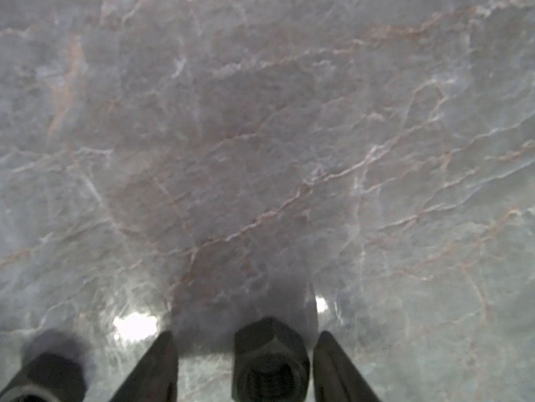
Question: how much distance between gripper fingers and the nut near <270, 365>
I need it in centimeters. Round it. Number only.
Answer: 1

